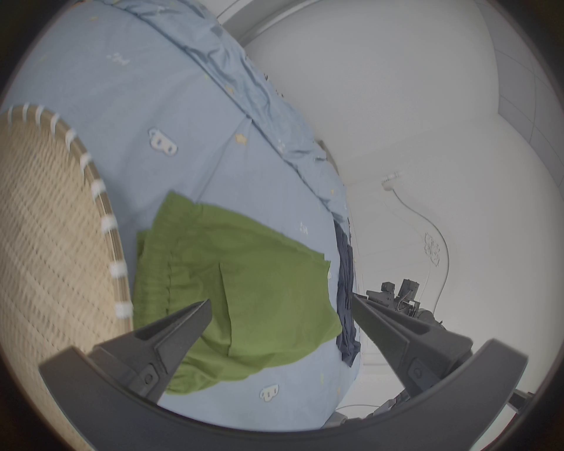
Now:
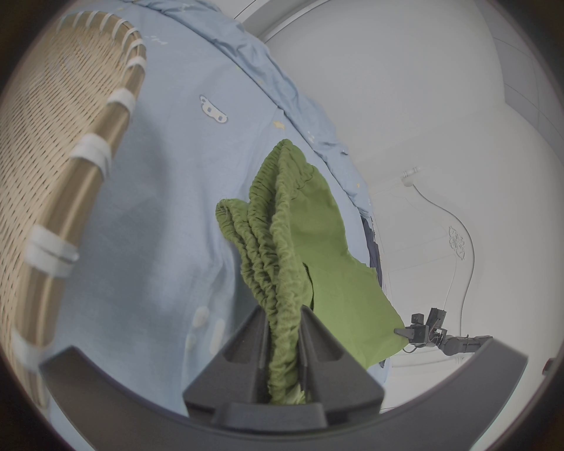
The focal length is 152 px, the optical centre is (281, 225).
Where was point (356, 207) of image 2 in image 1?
[330, 212]
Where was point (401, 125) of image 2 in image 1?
[387, 128]
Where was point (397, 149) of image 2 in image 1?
[381, 153]
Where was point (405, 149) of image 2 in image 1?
[389, 152]
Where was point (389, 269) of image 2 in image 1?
[363, 271]
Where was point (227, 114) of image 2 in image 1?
[178, 142]
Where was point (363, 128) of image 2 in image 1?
[348, 130]
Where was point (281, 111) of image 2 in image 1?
[249, 120]
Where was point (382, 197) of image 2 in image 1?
[361, 200]
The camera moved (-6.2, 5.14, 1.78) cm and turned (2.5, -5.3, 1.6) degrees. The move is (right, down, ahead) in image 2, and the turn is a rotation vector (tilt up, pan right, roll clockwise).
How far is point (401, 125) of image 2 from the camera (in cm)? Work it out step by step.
Match in image 1: (387, 128)
Lens distortion: too large to triangulate
Estimated depth: about 112.9 cm
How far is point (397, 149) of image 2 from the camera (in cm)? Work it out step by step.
Match in image 1: (381, 153)
Lens distortion: too large to triangulate
Estimated depth: about 123.4 cm
